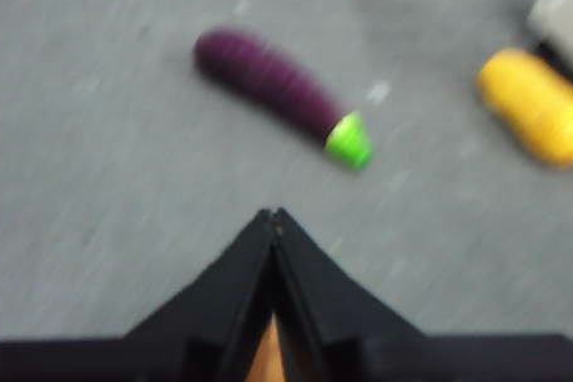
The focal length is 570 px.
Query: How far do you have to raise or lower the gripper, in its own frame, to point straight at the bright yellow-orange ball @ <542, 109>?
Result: down 74 mm
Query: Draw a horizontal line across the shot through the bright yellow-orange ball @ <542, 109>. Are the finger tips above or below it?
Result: below
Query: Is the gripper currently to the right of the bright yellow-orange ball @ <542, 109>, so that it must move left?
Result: no
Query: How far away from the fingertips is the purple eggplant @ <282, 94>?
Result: 281 mm
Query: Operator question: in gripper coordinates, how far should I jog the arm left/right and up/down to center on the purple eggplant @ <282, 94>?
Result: right 7 mm and down 57 mm
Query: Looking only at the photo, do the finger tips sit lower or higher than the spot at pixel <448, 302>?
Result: higher
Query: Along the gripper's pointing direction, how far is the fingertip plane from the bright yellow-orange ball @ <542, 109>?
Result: 291 mm
